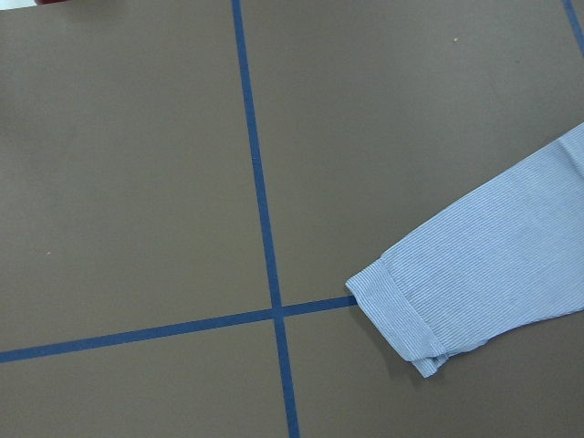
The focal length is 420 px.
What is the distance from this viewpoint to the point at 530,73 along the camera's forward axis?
0.490 metres

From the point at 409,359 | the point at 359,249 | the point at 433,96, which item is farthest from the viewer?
the point at 433,96

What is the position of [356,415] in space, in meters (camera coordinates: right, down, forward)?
(0.059, 0.180, 0.393)

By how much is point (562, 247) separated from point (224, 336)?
35.5cm

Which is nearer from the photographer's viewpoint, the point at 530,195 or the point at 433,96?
the point at 530,195

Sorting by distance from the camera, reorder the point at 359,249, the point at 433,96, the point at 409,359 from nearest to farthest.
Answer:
the point at 409,359 < the point at 359,249 < the point at 433,96

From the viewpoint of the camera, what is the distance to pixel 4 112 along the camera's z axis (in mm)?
462

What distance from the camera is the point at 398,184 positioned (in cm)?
45.2

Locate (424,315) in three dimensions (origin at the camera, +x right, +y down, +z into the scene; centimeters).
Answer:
(12.9, 9.1, 41.3)

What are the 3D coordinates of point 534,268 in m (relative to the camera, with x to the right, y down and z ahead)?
(0.245, 0.048, 0.430)

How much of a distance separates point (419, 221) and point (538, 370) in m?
0.181

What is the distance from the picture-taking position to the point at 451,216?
44.2 centimetres

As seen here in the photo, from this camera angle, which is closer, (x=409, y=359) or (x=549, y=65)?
(x=409, y=359)

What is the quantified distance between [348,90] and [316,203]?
138 millimetres

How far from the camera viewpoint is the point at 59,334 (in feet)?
1.326

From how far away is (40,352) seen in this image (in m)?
0.400

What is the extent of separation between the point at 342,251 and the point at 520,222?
190 millimetres

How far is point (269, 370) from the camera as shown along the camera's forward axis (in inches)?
15.79

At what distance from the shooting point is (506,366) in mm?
407

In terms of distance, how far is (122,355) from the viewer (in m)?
0.401

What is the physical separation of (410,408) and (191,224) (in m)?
0.277

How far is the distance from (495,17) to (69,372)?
0.605 m

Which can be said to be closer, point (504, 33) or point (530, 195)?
point (530, 195)
